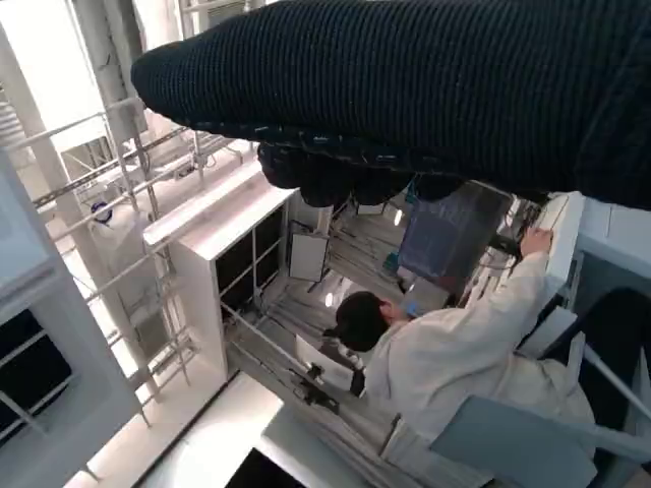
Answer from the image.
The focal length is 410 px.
A string stretched from pixel (200, 65) to pixel (328, 70) would measure 3 centimetres.
A string stretched from pixel (348, 40) to pixel (469, 104) would measure 2 centimetres.
A string stretched from pixel (403, 395) to pixel (355, 46) would measure 107 centimetres.
Along the camera's viewing axis, pixel (377, 37) is 7 centimetres out.
The z-distance from the camera to pixel (200, 65) is 8 centimetres.
